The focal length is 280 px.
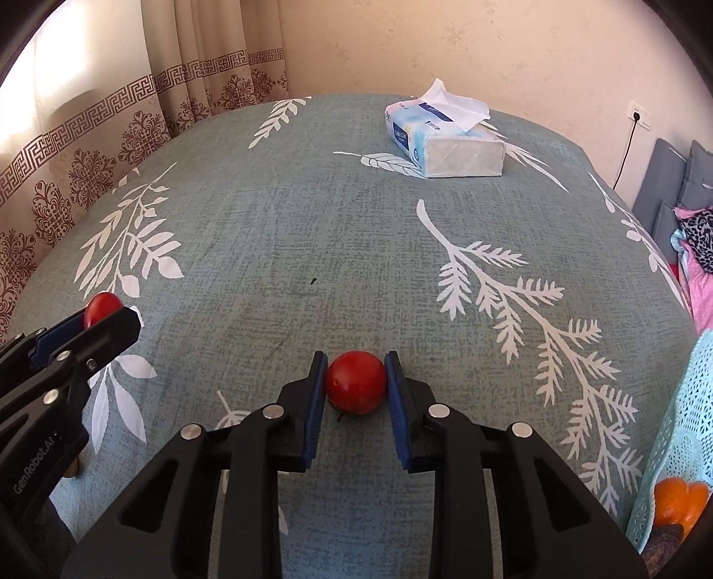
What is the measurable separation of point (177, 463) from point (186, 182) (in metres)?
0.318

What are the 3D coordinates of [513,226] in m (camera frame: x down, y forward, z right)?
(-0.053, 0.188, 0.128)

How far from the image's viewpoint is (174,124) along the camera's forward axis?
42.6cm

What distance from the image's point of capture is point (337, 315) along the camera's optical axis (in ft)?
0.489

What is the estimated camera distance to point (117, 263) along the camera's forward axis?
7.57 inches

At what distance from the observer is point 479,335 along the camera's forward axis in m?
0.135

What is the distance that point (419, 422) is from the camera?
7.6 centimetres

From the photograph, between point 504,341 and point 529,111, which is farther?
point 529,111

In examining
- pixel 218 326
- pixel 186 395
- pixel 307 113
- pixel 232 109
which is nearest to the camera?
pixel 186 395

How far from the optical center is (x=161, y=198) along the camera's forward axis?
9.91 inches

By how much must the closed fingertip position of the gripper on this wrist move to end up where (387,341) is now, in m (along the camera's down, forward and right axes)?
(-0.012, 0.008, 0.016)

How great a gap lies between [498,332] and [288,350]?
11.4 cm

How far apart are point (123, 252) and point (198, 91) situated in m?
0.499

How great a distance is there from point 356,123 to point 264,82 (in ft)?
2.532

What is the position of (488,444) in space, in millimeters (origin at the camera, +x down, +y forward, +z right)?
(46, 66, 40)

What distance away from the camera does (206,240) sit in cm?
19.9

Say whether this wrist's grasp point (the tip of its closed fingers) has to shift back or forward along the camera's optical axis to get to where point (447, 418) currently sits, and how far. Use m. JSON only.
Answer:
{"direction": "back", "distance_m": 0.056}

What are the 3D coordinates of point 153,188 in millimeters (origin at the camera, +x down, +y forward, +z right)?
(-136, 271, -261)

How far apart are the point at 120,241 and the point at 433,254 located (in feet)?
1.002

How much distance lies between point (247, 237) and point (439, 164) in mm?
177

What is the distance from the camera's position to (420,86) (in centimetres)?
76.3

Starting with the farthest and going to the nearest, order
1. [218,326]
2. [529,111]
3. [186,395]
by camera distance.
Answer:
[529,111] → [218,326] → [186,395]

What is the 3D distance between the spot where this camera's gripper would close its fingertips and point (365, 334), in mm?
19

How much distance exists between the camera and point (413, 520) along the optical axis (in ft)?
0.270

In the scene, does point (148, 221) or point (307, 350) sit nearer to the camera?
point (307, 350)

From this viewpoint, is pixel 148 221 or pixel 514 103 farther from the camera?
pixel 514 103

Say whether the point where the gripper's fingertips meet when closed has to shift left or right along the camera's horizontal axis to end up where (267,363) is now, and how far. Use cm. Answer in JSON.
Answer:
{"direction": "left", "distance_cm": 4.5}
